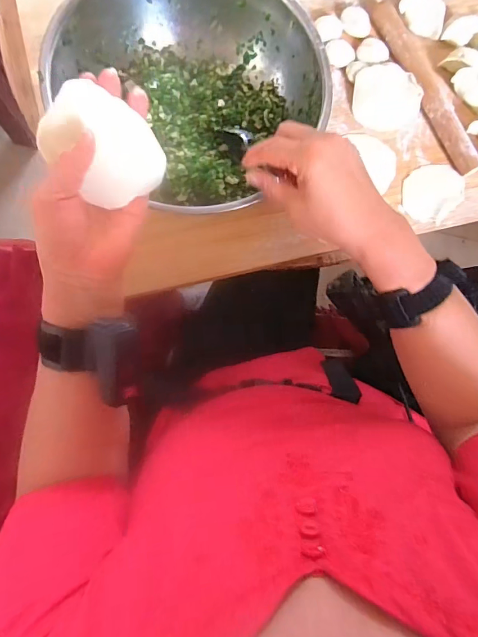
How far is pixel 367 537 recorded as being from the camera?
226mm

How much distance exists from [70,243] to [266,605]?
0.860 feet

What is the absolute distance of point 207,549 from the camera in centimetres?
21.7

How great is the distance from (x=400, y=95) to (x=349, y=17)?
0.131 meters

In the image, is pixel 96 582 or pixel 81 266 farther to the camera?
pixel 81 266

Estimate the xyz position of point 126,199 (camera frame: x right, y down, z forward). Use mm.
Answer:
(-89, -94, 315)

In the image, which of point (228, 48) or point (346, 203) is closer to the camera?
point (346, 203)

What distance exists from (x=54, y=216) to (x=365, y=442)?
30.2cm

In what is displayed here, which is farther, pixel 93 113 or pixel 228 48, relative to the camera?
pixel 228 48

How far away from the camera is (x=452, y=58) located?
51.2cm

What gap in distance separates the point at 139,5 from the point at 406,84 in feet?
1.099

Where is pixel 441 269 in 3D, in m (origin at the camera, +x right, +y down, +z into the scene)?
(0.168, -0.040, 0.321)

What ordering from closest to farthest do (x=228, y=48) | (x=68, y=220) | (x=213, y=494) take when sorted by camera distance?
(x=213, y=494) → (x=68, y=220) → (x=228, y=48)

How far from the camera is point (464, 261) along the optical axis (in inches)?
45.72

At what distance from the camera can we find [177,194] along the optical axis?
0.404m

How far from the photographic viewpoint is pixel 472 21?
0.512 m

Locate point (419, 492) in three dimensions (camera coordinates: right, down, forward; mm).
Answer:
(124, 120, 263)

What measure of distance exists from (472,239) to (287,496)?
1146mm

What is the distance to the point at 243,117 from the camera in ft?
1.460

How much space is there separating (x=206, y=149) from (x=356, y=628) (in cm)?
41.8

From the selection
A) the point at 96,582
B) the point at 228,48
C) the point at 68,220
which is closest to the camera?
the point at 96,582

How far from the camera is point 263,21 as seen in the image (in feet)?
1.450

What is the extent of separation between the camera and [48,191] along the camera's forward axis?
0.276 meters
